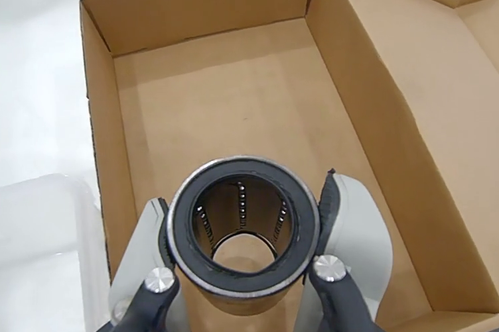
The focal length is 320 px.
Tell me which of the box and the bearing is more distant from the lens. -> the box
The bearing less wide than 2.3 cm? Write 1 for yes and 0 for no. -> 0
